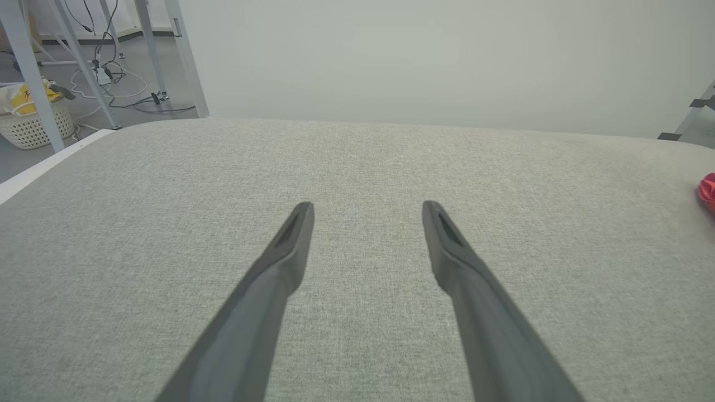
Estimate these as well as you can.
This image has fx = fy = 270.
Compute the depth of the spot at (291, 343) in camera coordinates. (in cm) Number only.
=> 15.8
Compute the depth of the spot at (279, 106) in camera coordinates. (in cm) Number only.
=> 64.3
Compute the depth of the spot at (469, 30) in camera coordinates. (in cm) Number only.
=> 52.8
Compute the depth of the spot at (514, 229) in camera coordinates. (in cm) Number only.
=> 23.3
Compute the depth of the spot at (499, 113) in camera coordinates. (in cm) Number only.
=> 63.3
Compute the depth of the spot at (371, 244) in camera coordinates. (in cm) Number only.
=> 21.4
